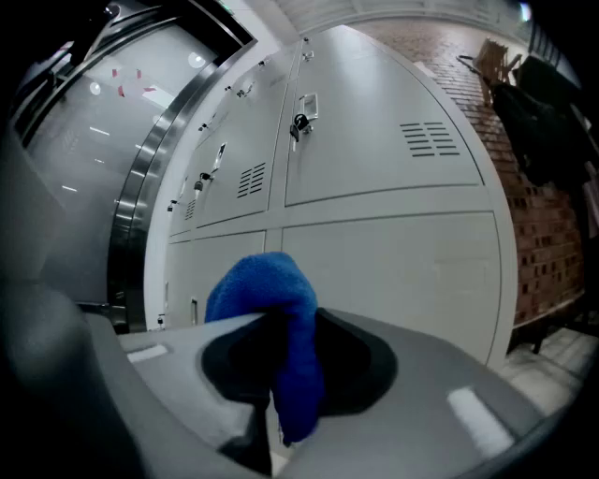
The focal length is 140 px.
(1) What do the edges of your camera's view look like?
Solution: The corners are dark and the view is curved, as with a fisheye lens.
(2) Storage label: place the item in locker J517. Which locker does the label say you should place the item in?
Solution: The label says to place it in locker J517.
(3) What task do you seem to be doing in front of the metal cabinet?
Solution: Handling a blue cloth
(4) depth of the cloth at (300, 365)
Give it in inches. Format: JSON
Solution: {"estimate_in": 3}
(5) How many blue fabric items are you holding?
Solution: You are holding one blue fabric item.
